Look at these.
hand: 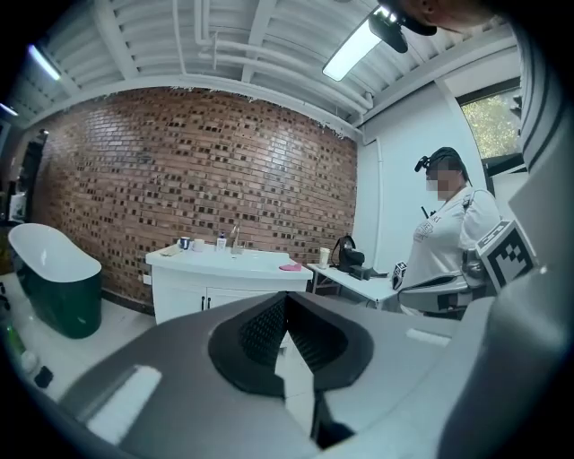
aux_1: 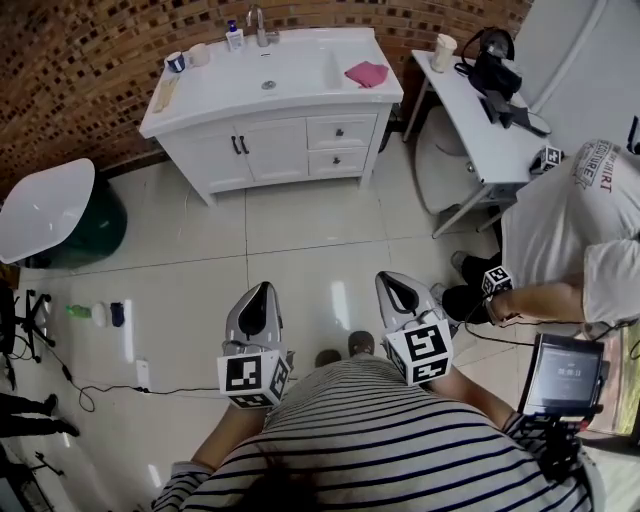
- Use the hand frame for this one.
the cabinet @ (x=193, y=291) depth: 65 cm.
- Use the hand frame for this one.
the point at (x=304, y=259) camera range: 144 cm.
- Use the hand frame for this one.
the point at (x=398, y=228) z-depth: 113 cm.
